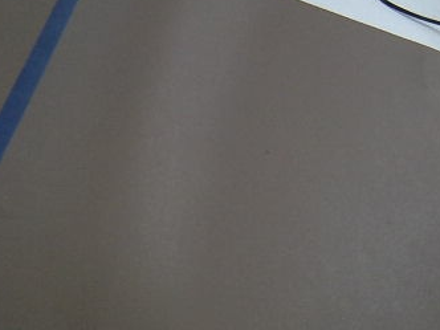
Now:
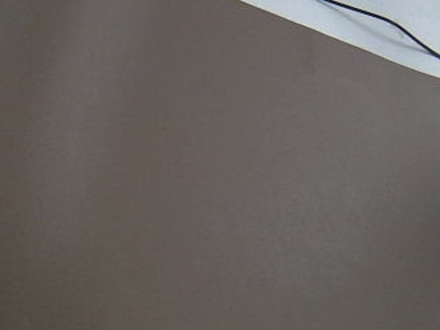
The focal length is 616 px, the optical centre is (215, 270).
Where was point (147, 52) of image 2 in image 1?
[248, 70]
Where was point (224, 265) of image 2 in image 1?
[338, 303]
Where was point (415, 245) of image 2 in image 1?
out of view
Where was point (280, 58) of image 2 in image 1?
[389, 76]
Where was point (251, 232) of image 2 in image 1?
[365, 265]
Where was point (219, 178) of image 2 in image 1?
[328, 205]
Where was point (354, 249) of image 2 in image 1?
out of view
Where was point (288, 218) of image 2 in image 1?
[406, 249]
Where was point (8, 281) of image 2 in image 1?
[105, 319]
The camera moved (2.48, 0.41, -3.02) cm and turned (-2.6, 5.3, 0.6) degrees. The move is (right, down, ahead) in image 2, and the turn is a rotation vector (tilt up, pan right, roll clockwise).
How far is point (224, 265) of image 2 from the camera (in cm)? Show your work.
Match in image 1: (338, 303)
Lens distortion: small
With the camera's turn undone = (338, 303) rotated by (2.6, -5.3, -0.6) degrees = (280, 274)
Disparity in x = 280 - 224 = 56 px
Pixels from centre = 280 - 215 = 65 px
Depth = (focal length · move right - pixels from centre · move ahead) / disparity = (616 · 2.48 - 65 · (-3.02)) / 56 = (1527.68 - (-196.3)) / 56 = 1723.98 / 56 = 30.8 cm
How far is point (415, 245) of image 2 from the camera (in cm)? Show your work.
Match in image 1: out of view, so can't triangulate
Depth by eye ≈ 36.2 cm
